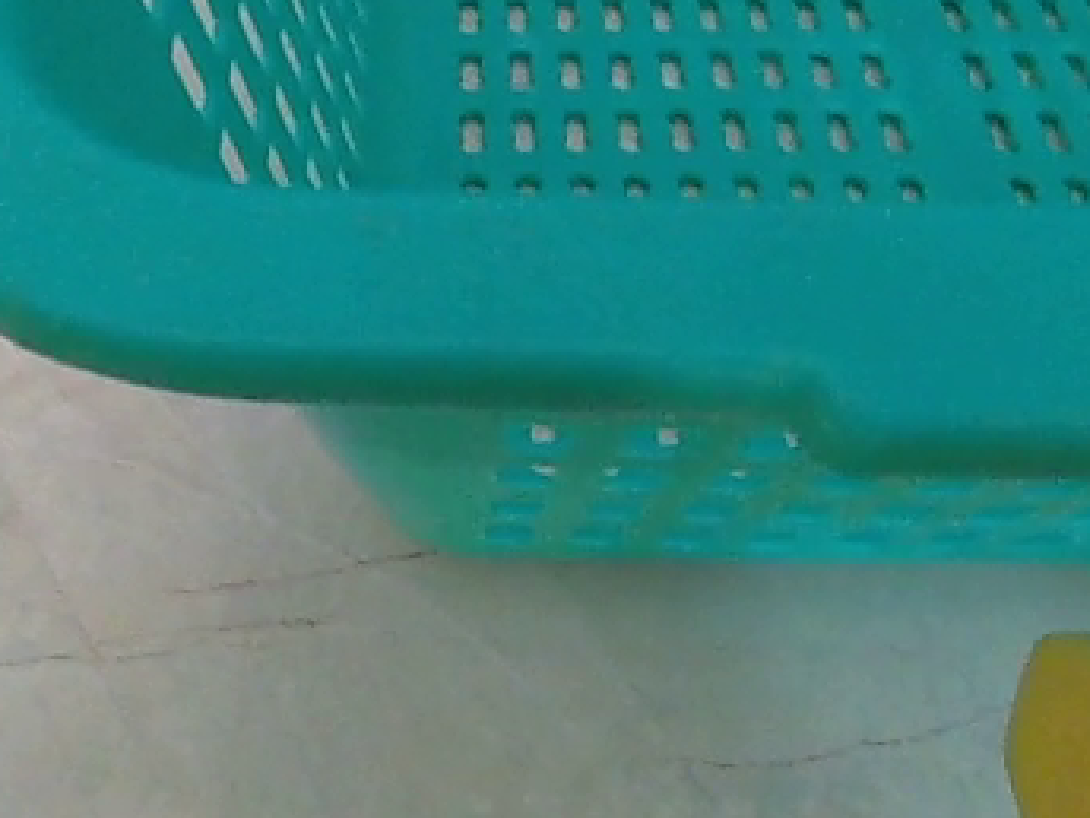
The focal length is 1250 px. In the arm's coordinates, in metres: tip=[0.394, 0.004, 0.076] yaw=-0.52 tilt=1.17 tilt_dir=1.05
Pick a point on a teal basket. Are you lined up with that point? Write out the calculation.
Teal basket: at (321, 267)
Going straight down, the gripper lands at: (388, 708)
Offset right in the picture ≈ -0.003 m
Offset up in the picture ≈ 0.011 m
Picture right, in the arm's axes = (cos(yaw), sin(yaw)) = (cos(-0.52), sin(-0.52)) = (0.868, -0.497)
Picture up, in the arm's axes = (-sin(yaw), cos(yaw)) = (0.497, 0.868)
Move = offset right × picture right + offset up × picture up = -0.003 × (0.868, -0.497) + 0.011 × (0.497, 0.868) = (0.003, 0.011) m
Goal = tip + move = (0.394, 0.004) + (0.003, 0.011) = (0.397, 0.015) m
Length of the move = √(0.003² + 0.011²) = 0.011 m
Lined up (within 0.02 m)? 0.011 < 0.02, so yes
